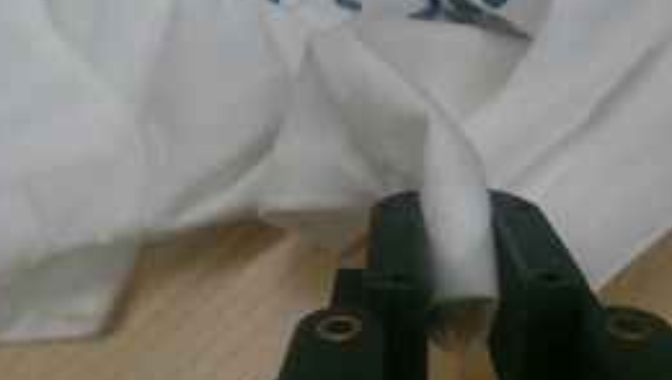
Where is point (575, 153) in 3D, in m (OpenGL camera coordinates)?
(0.057, 0.009, -0.129)

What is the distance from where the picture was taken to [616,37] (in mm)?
127

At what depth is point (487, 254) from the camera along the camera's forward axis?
8.8 centimetres

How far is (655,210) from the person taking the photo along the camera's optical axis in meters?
0.129

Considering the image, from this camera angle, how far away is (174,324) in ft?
0.473

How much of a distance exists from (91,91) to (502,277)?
0.445ft

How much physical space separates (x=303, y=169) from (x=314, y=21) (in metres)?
0.066

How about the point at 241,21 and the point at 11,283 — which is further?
the point at 241,21

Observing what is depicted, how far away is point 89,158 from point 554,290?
0.123 meters

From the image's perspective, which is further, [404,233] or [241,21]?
[241,21]

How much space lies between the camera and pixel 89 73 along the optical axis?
0.568 ft

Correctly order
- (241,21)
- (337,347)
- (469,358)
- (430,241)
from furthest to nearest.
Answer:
(241,21), (469,358), (430,241), (337,347)

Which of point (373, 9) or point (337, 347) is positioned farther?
point (373, 9)

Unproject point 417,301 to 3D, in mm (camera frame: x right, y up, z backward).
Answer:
(11, -15, -74)

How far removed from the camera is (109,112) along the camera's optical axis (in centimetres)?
16.5

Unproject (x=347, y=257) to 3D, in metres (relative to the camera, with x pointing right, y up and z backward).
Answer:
(0.003, -0.017, -0.139)

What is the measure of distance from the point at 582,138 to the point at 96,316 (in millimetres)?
127

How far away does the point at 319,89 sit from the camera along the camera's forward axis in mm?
131

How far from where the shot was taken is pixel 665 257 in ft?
0.477

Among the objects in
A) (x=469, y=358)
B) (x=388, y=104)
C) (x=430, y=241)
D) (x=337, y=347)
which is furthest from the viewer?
(x=469, y=358)

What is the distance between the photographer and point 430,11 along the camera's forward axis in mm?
176

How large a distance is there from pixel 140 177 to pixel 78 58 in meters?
0.053

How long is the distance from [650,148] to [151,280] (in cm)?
12.9
